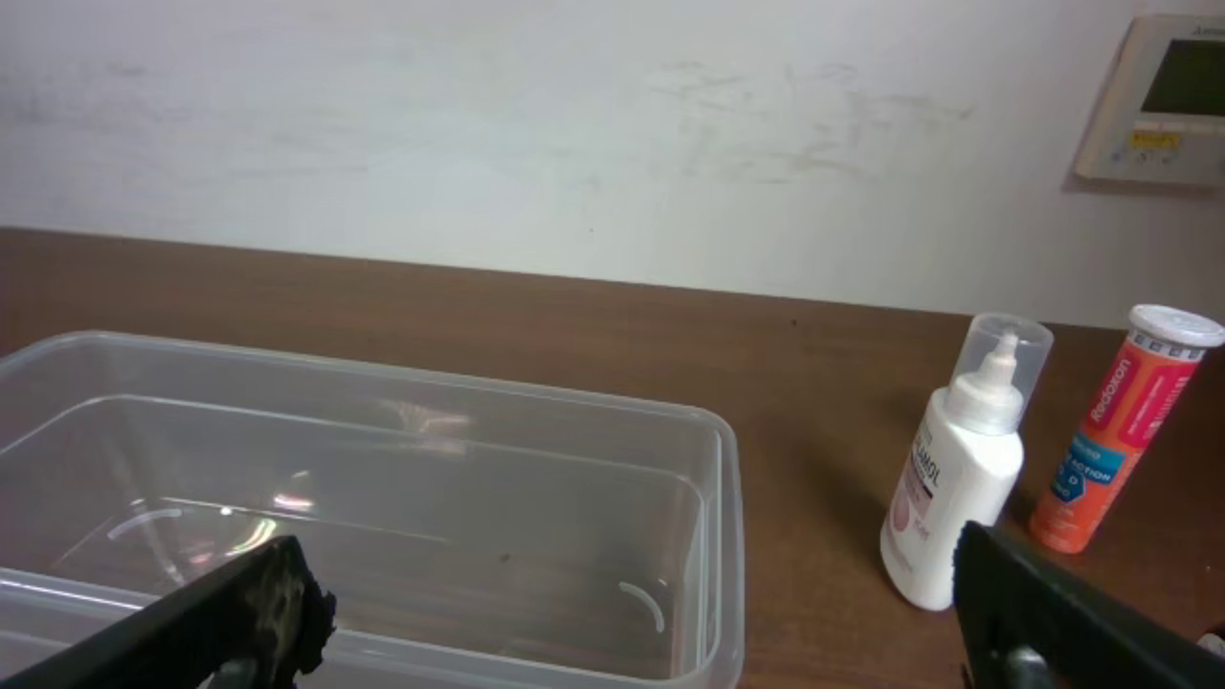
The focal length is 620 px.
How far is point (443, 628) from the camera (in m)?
0.279
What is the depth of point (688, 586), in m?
0.279
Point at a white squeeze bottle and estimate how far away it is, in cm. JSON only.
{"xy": [963, 462], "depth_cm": 26.1}
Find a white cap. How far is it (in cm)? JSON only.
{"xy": [1176, 326], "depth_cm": 27.7}
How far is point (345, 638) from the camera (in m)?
0.165
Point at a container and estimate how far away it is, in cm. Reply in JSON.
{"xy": [508, 513], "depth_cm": 30.5}
